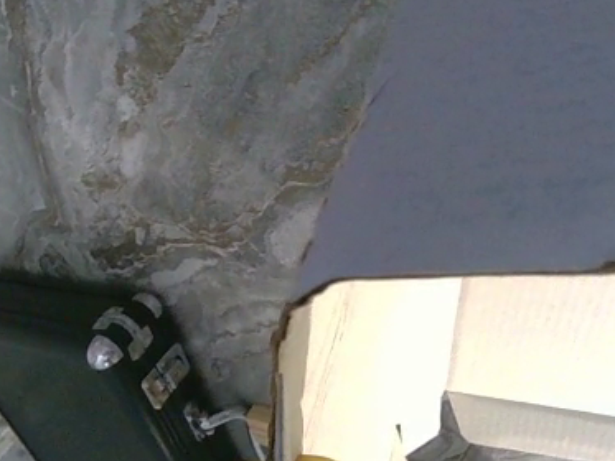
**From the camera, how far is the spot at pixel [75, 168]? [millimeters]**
The depth is 397 mm.

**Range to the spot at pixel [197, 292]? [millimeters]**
414 mm from the camera.

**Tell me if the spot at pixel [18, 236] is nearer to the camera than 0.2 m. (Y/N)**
N

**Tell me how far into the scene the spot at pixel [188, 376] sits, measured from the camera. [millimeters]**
Maybe 454 mm.

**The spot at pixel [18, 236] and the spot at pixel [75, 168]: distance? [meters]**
I'd say 0.119 m.

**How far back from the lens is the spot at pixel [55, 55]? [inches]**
About 13.6 in.

